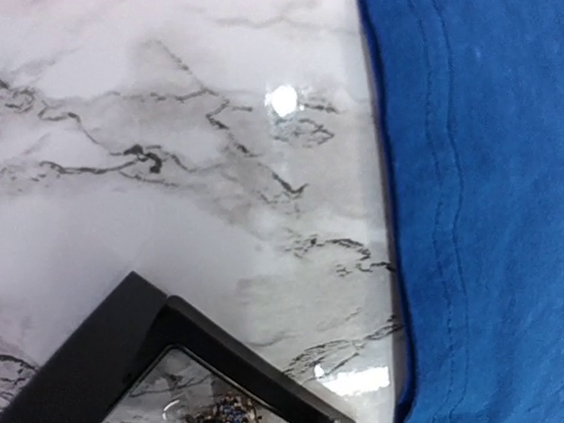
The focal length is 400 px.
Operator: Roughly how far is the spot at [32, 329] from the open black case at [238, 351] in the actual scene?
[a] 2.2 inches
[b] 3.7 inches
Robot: [a]
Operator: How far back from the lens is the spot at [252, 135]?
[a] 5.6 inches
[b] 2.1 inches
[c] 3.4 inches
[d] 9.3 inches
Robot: [c]
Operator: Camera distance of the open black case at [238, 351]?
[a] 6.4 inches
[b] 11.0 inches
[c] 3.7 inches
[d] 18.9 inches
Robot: [c]
